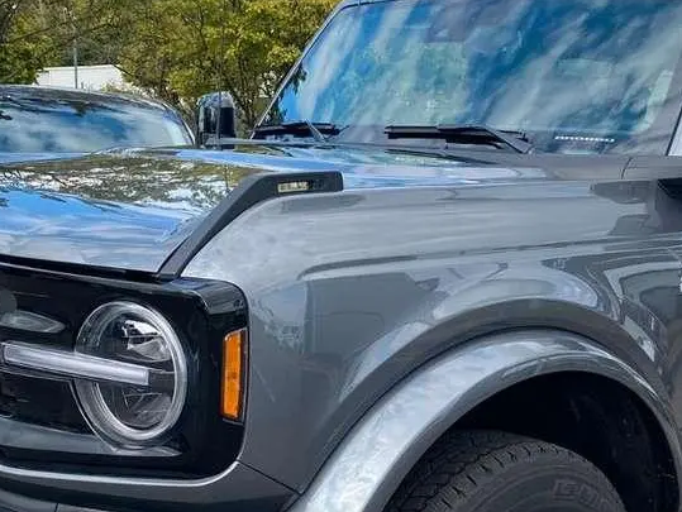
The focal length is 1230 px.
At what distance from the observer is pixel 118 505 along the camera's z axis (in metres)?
2.19

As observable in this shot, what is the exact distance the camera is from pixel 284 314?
2.11 metres

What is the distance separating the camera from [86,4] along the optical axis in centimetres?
1257

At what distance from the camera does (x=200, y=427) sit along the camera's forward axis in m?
2.07

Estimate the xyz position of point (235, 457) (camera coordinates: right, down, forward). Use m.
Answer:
(-0.18, 0.34, 2.08)

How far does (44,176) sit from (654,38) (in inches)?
61.9

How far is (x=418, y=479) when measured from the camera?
7.82ft

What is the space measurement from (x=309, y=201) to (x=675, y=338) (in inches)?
39.9

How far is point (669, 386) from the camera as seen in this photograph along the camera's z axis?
109 inches

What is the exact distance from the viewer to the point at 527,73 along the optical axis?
11.0 feet

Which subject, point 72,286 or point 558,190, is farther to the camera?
point 558,190

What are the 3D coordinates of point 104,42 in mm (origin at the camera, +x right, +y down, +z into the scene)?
(-2518, -2268, 13647)

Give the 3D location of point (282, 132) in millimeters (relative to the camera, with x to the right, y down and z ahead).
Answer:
(-174, -374, 3825)

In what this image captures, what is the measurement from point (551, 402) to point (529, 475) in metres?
0.38

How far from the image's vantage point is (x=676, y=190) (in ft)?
9.33

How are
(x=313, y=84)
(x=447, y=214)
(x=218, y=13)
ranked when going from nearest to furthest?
(x=447, y=214) < (x=313, y=84) < (x=218, y=13)

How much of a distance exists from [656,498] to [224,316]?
4.51 feet

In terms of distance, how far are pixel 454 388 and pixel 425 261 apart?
25 cm

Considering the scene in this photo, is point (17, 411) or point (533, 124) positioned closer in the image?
point (17, 411)

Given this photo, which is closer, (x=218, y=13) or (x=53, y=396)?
(x=53, y=396)

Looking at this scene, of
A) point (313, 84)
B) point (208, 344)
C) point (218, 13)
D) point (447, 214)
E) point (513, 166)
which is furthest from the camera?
point (218, 13)

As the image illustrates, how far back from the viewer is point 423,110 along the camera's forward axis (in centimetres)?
350

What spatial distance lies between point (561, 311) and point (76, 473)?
102cm
